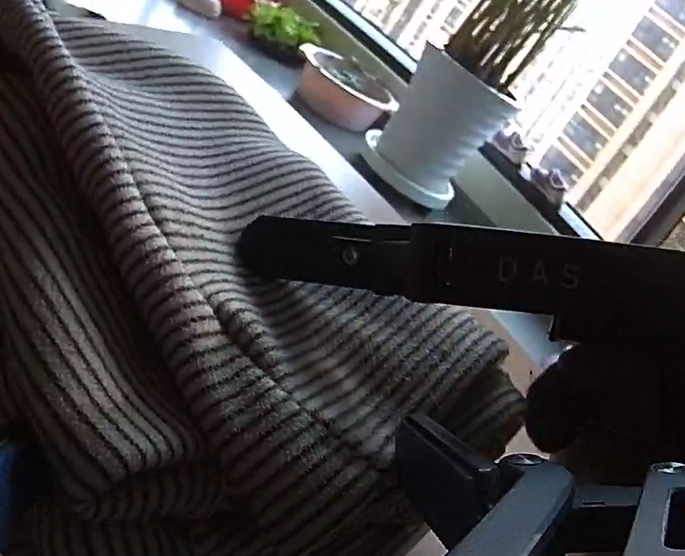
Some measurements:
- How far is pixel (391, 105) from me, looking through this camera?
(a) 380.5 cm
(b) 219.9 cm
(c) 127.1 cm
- b
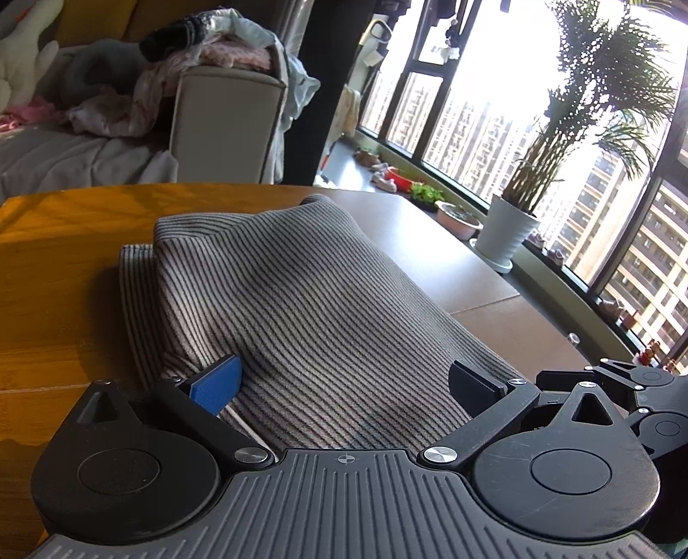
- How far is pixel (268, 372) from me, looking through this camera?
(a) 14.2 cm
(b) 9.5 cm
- a
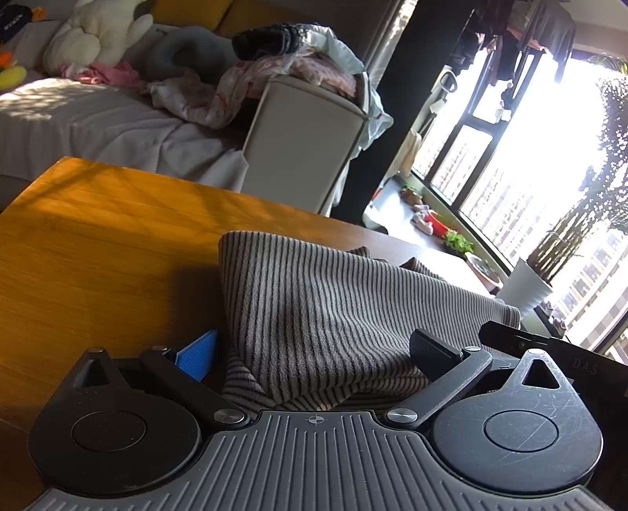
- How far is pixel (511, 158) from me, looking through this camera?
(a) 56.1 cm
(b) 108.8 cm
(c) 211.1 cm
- c
